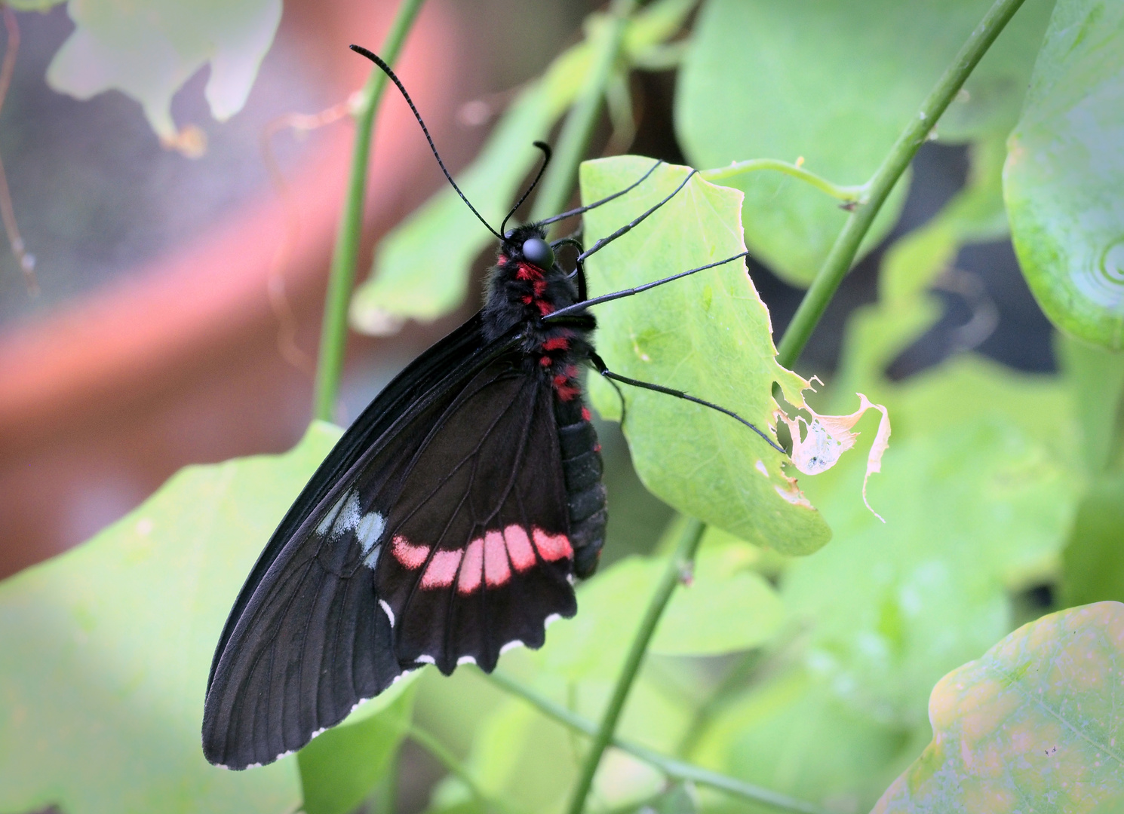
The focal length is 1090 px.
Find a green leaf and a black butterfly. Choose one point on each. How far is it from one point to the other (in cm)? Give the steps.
Green leaf: at (692, 355), depth ≈ 7.9 cm
Black butterfly: at (433, 512), depth ≈ 9.8 cm
Difference across the image ≈ 2.5 cm
Depth difference = 9.8 − 7.9 = 1.9 cm
Total distance = √(difference across the image² + depth difference²) = √(2.5² + 1.9²) = 3.1 cm
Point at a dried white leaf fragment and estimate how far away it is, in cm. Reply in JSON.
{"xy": [835, 442], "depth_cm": 7.2}
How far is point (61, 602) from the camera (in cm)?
9.0
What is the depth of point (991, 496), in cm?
12.4
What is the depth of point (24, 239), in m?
0.109
